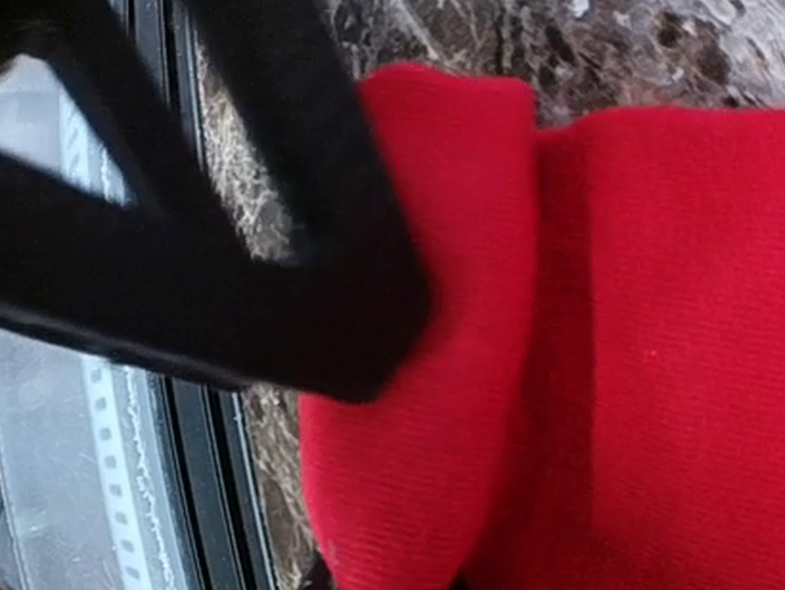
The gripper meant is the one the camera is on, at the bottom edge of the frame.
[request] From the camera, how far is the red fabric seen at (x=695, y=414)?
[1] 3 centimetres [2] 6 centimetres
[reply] [2]
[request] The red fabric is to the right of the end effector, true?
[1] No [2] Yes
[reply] [2]
